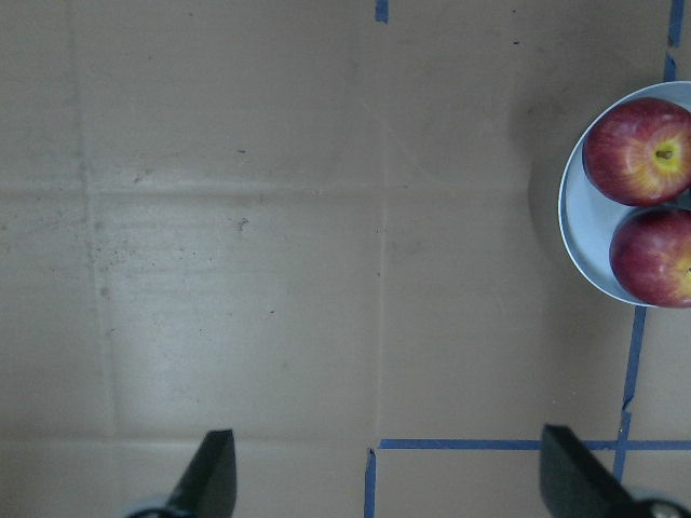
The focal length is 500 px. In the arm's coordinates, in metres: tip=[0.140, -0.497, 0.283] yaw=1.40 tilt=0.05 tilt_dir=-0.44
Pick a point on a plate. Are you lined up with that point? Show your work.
Plate: pixel (588, 216)
Where the gripper would land: (366, 281)
Error right in the image ≈ 0.184 m
Error up in the image ≈ 0.055 m
Image right, in the arm's axes = (cos(yaw), sin(yaw)) = (cos(1.40), sin(1.40)) = (0.170, 0.985)
Image up, in the arm's axes = (-sin(yaw), cos(yaw)) = (-0.985, 0.170)
Move = error right · image right + error up · image up = 0.184 · (0.170, 0.985) + 0.055 · (-0.985, 0.170) = (-0.023, 0.191) m
Goal = tip + move = (0.140, -0.497) + (-0.023, 0.191) = (0.117, -0.306) m
Distance to move = √((-0.023)² + 0.191²) = 0.192 m
Lined up (within 0.02 m)? 0.192 ≥ 0.02, so no
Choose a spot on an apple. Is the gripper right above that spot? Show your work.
Apple: pixel (637, 150)
Where the gripper would land: (366, 281)
Error right in the image ≈ 0.187 m
Error up in the image ≈ 0.104 m
Image right, in the arm's axes = (cos(yaw), sin(yaw)) = (cos(1.40), sin(1.40)) = (0.170, 0.985)
Image up, in the arm's axes = (-sin(yaw), cos(yaw)) = (-0.985, 0.170)
Move = error right · image right + error up · image up = 0.187 · (0.170, 0.985) + 0.104 · (-0.985, 0.170) = (-0.071, 0.202) m
Goal = tip + move = (0.140, -0.497) + (-0.071, 0.202) = (0.069, -0.295) m
Distance to move = √((-0.071)² + 0.202²) = 0.214 m
Lined up (within 0.02 m)? 0.214 ≥ 0.02, so no
